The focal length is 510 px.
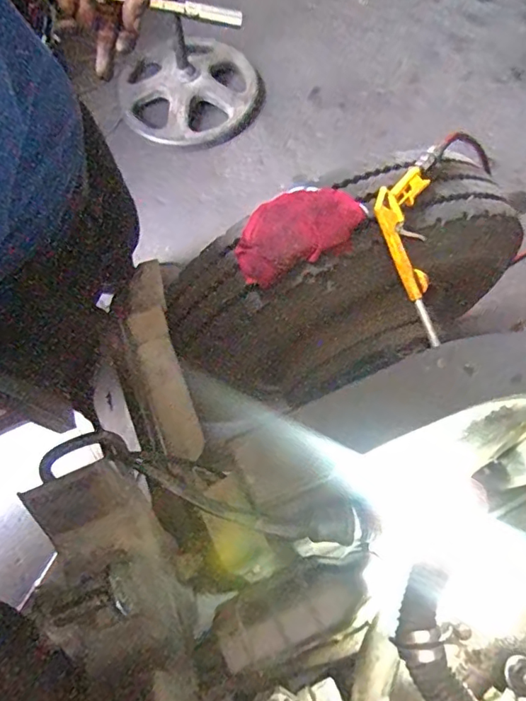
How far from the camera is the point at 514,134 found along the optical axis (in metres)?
1.578

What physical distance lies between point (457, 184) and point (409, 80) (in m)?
1.093

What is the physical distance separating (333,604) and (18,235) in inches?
21.90

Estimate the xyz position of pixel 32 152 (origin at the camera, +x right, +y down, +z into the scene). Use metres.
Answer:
(-0.271, -0.233, 0.592)

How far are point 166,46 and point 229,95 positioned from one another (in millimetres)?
243

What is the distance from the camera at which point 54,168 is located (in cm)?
61.3

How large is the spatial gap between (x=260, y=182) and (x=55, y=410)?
0.930m

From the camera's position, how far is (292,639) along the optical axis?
41.7cm

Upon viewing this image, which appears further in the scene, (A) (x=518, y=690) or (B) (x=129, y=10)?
(B) (x=129, y=10)

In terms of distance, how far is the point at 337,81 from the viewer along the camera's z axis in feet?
5.406

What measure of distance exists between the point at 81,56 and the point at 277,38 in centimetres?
150.2

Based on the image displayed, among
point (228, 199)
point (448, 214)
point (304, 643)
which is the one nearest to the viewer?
point (304, 643)

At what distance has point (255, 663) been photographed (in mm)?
414

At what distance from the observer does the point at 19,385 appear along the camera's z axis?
2.621ft

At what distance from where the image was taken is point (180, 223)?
152.9 centimetres

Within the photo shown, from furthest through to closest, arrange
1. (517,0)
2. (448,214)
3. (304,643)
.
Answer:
(517,0) > (448,214) > (304,643)

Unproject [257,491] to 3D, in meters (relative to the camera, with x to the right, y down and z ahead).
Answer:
(-0.005, 0.126, 0.463)

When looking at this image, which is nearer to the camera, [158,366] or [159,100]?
[158,366]

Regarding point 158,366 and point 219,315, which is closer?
point 158,366

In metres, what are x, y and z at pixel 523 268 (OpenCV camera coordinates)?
(0.734, -0.233, 1.443)

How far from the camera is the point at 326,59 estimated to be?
67.59 inches

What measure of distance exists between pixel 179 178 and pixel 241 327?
37.91 inches

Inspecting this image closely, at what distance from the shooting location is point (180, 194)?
4.998 ft
